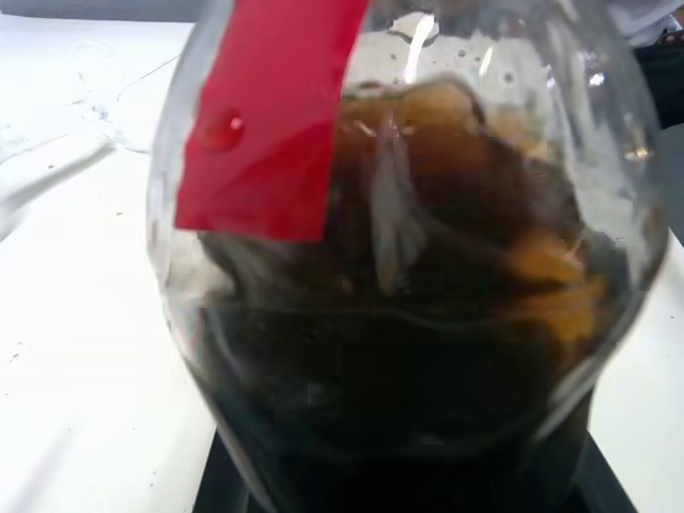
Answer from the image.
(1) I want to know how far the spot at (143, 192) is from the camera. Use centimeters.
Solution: About 24.0 centimeters
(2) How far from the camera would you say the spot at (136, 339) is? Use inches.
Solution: About 6.4 inches
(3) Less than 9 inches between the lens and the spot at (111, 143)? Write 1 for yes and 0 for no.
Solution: 0
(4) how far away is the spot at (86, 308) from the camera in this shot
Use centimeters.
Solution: About 17.3 centimeters
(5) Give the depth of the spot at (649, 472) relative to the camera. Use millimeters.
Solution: About 132 millimeters
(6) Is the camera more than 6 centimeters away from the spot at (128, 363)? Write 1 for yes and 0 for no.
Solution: 1
